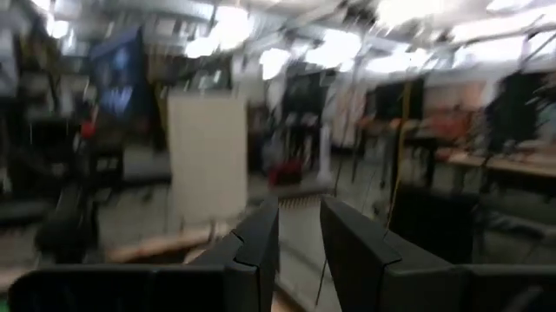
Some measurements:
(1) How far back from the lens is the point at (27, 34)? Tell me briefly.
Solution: Somewhere near 3.23 m.
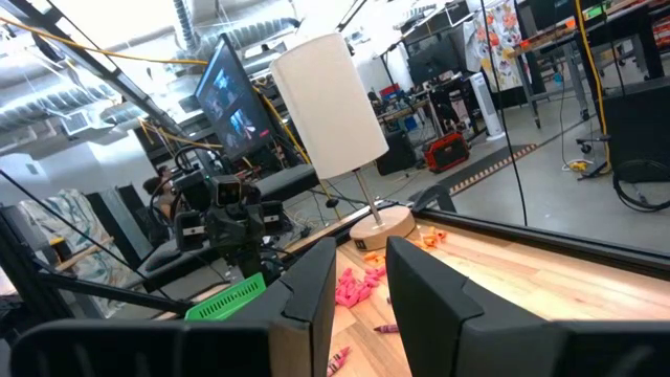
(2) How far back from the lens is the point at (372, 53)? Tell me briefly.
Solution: Somewhere near 4.99 m.
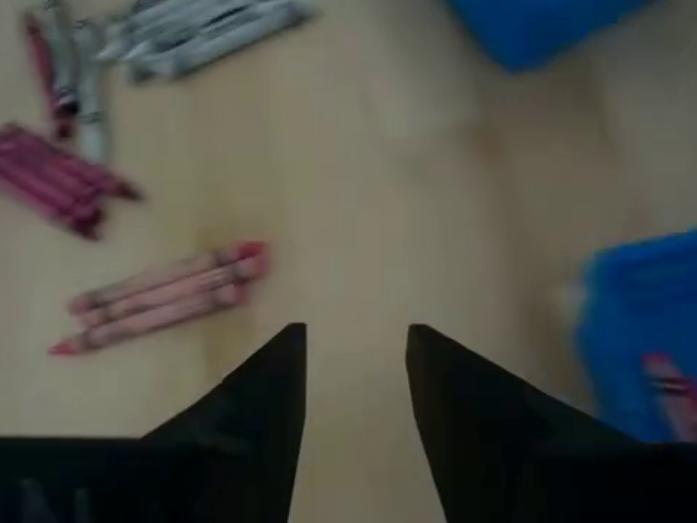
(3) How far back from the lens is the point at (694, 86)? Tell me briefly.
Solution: Somewhere near 0.20 m.
